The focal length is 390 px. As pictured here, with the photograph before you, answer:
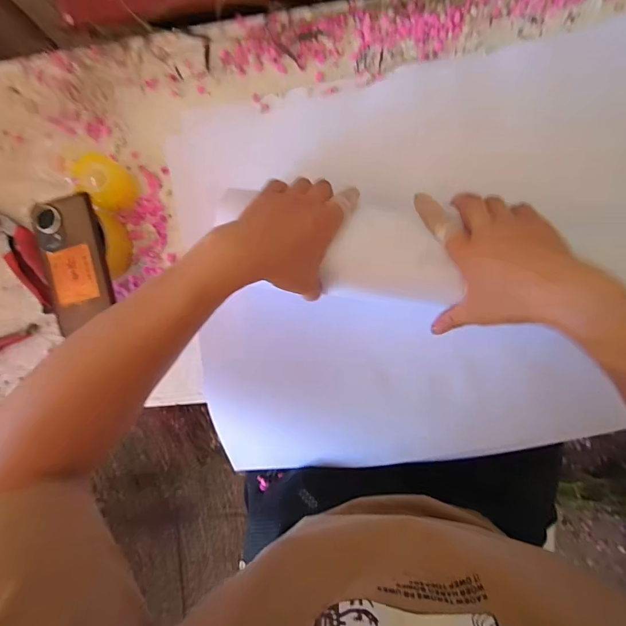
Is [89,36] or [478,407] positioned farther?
[89,36]

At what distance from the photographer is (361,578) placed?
29.3cm

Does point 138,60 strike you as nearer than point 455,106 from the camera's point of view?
No

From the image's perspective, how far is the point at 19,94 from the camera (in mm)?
522

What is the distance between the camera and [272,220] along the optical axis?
34.5 centimetres

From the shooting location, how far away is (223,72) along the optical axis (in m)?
0.491

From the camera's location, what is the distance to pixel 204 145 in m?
0.489

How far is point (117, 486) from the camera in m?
1.144

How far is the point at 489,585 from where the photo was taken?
282 millimetres

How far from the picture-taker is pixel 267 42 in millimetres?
486

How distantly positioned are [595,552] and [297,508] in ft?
3.467

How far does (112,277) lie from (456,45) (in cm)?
49.4

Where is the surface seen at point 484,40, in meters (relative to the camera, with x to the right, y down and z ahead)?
(0.204, -0.325, 0.467)

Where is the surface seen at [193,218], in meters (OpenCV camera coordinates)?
(-0.150, -0.118, 0.491)

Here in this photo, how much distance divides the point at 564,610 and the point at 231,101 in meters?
0.579

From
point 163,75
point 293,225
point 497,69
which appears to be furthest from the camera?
point 163,75

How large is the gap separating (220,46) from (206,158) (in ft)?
0.460

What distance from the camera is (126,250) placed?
492 millimetres

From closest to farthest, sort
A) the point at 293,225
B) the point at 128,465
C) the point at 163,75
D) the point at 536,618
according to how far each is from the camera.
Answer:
1. the point at 536,618
2. the point at 293,225
3. the point at 163,75
4. the point at 128,465

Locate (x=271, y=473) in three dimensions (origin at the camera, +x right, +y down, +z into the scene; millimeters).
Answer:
(-59, 226, 553)

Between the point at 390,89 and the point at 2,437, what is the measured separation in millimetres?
503

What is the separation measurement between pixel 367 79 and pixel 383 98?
3.3 cm
